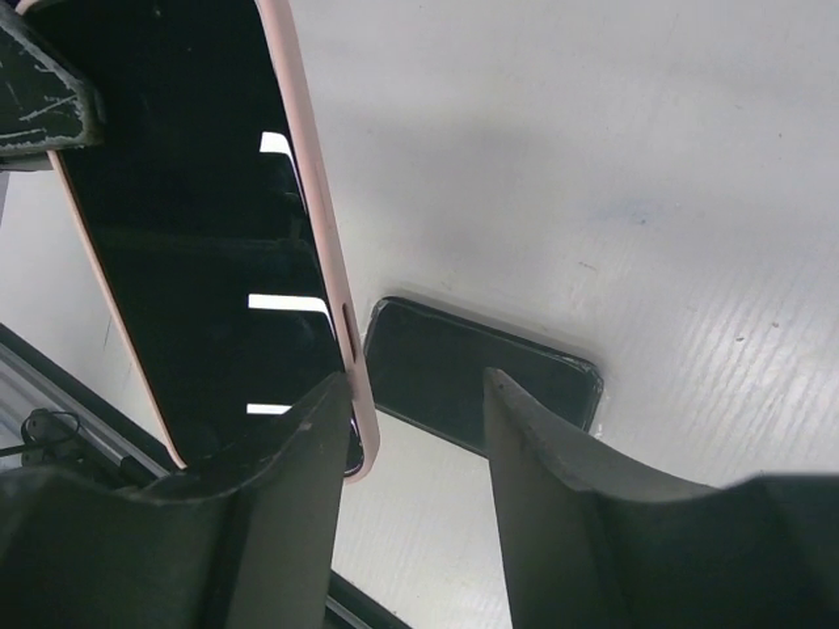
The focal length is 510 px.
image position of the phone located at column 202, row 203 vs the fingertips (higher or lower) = Higher
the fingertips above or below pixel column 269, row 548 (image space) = Above
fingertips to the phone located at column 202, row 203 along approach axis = 2.6 centimeters
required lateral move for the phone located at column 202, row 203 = Left
